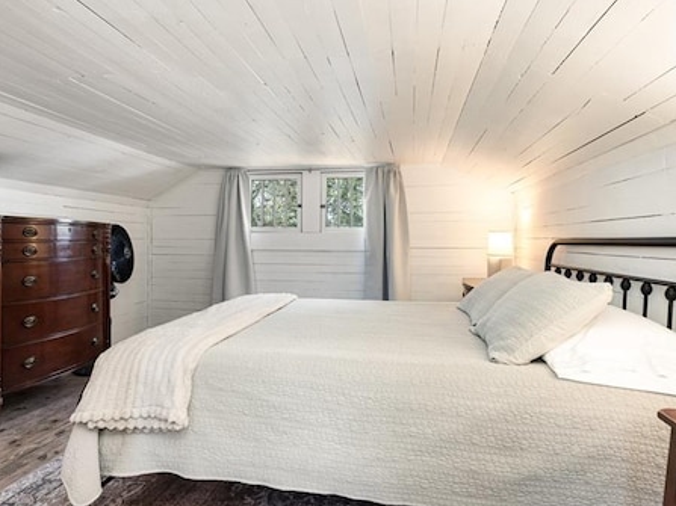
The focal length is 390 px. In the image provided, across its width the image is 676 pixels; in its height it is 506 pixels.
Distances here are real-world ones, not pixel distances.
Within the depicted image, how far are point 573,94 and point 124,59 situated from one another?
1.91 m

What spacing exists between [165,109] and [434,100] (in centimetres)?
158

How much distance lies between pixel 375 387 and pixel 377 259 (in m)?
2.64

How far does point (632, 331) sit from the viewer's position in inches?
53.2

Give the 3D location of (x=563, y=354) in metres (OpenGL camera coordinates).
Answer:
(0.77, -0.35, -1.36)

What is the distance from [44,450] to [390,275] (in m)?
2.88

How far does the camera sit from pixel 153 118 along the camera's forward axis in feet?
8.18

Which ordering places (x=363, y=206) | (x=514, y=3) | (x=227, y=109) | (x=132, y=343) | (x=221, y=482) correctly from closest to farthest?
(x=514, y=3) → (x=132, y=343) → (x=221, y=482) → (x=227, y=109) → (x=363, y=206)

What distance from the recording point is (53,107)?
225 cm

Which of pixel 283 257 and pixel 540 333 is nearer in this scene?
pixel 540 333

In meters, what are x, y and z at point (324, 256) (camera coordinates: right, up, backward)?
(-0.15, -0.03, -4.22)

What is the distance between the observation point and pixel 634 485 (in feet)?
3.94

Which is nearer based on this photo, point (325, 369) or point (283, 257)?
point (325, 369)

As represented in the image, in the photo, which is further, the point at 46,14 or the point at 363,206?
the point at 363,206

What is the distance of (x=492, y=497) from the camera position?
1.30m

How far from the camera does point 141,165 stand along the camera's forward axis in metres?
3.52

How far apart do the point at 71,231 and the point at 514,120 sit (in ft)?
9.74

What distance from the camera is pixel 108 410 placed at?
1463 mm

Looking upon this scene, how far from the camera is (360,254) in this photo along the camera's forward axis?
4.17 m

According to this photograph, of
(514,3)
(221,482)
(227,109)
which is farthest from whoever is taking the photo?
(227,109)

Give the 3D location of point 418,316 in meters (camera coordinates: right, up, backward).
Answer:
(0.47, -0.37, -2.33)

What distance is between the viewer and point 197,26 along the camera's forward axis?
1435 mm

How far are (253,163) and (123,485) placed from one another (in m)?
2.91
